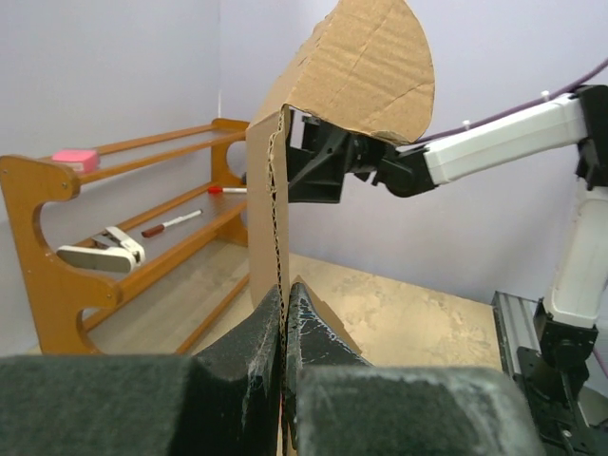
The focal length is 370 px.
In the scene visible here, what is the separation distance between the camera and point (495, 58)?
69.4 centimetres

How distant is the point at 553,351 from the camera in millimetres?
516

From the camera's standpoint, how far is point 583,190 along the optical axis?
1.487 feet

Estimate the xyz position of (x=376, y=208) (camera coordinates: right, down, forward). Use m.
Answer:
(0.160, -0.053, 0.873)

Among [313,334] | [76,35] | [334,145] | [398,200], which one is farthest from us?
[398,200]

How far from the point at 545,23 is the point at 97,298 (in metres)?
0.85

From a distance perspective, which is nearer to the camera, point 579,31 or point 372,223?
point 579,31

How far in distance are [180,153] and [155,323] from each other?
29.6 cm

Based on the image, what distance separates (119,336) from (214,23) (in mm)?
688

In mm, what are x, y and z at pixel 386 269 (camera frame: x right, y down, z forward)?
(192, 94, 917)

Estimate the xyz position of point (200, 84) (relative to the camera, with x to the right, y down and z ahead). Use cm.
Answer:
(-24.4, -33.2, 83.0)

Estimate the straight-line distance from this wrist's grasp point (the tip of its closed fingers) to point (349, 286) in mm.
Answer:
688

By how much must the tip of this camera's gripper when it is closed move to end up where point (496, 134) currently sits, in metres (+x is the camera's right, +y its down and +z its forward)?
(0.241, -0.145, 0.306)

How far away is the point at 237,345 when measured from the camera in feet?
0.28

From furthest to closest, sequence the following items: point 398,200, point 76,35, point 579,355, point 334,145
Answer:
1. point 398,200
2. point 76,35
3. point 579,355
4. point 334,145

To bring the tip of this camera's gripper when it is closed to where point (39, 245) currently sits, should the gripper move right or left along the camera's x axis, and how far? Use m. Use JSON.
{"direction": "left", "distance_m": 0.323}

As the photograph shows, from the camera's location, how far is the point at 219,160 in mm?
874

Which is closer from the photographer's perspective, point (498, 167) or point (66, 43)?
point (66, 43)

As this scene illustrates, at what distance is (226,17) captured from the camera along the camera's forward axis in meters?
0.84

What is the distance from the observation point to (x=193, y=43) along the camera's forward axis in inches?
30.57

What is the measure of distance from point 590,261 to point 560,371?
173 millimetres

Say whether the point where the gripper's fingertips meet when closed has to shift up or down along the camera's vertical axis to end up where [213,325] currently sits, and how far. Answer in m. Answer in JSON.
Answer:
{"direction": "down", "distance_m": 0.142}

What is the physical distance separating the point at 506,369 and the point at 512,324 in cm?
14.0

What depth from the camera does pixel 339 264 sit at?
95.5 centimetres

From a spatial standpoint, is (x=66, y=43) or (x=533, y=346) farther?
(x=533, y=346)

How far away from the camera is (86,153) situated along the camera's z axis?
0.46 metres

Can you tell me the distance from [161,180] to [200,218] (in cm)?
15.4
